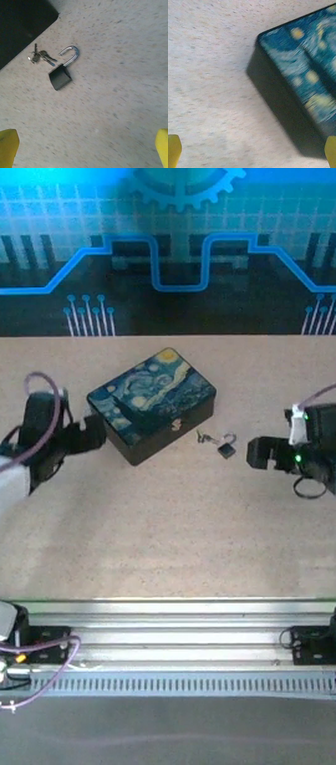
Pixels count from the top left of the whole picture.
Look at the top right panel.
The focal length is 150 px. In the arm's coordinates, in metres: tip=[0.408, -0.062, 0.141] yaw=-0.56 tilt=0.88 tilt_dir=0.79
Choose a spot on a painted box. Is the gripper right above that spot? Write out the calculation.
Painted box: pixel (318, 64)
Where the gripper would land: (230, 145)
Error right in the picture ≈ 0.093 m
Error up in the picture ≈ 0.094 m
Picture right, in the arm's axes = (cos(yaw), sin(yaw)) = (cos(-0.56), sin(-0.56)) = (0.847, -0.531)
Picture up, in the arm's axes = (-sin(yaw), cos(yaw)) = (0.531, 0.847)
Move = error right × picture right + error up × picture up = 0.093 × (0.847, -0.531) + 0.094 × (0.531, 0.847) = (0.129, 0.030) m
Target = tip + move = (0.408, -0.062) + (0.129, 0.030) = (0.537, -0.032) m
Length of the move = √(0.129² + 0.030²) = 0.132 m
Lined up (within 0.02 m)? 0.132 ≥ 0.02, so no
